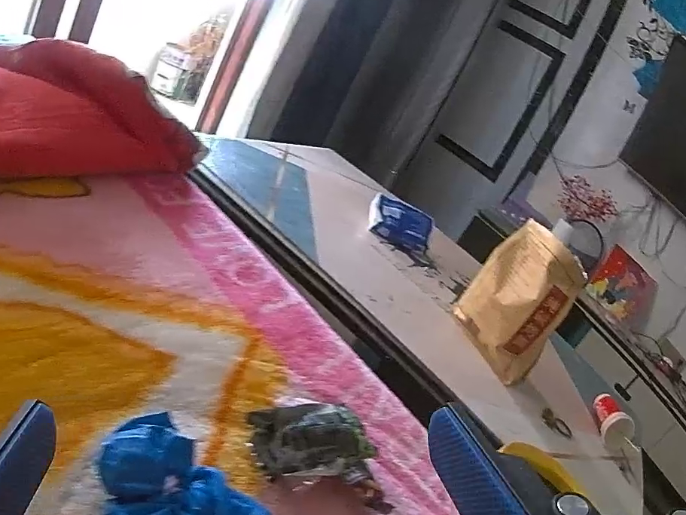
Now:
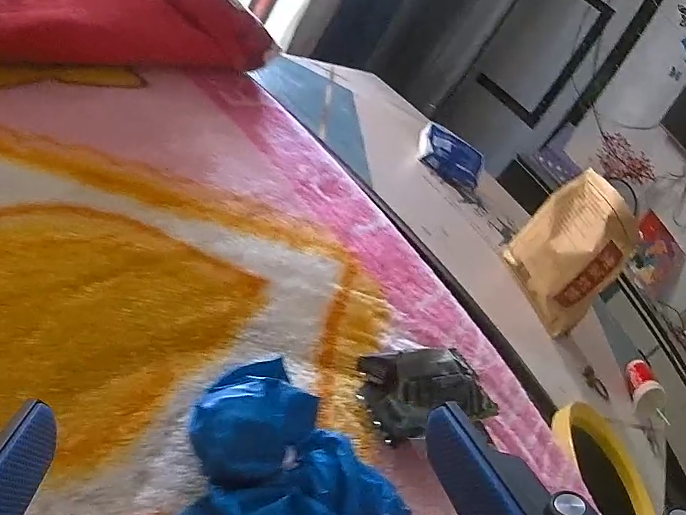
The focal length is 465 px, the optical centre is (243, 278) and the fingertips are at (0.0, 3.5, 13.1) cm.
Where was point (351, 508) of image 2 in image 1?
out of view
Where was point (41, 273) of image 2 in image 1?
out of view
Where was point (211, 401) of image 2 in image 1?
[109, 440]
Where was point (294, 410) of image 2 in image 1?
[174, 449]
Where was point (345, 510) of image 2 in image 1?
out of view
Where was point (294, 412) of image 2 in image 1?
[174, 450]
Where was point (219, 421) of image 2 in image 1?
[112, 453]
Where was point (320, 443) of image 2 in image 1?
[200, 476]
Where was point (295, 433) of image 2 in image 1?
[178, 467]
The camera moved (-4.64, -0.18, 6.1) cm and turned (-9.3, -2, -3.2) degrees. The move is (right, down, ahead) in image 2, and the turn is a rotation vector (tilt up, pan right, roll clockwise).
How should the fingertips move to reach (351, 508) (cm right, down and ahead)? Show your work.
Same point in image 1: out of view, so can't triangulate
Depth by eye: about 14.3 cm
Right of the camera: about 3.7 cm
Down from the camera: about 7.9 cm
From the fingertips = (right, down, depth) - fingertips = (3.7, 7.9, 14.3) - (0.0, 3.5, 13.1) = (3.7, 4.4, 1.2) cm
Would the fingertips close on that exact spot? no
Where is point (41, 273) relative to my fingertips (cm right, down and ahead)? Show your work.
Same point in image 1: out of view, so can't triangulate
Depth by eye: about 17.8 cm
Right of the camera: about -8.3 cm
Down from the camera: about -0.2 cm
From the fingertips = (right, down, depth) - fingertips = (-8.3, -0.2, 17.8) - (0.0, 3.5, 13.1) = (-8.3, -3.7, 4.7) cm
Would the fingertips close on that exact spot? no
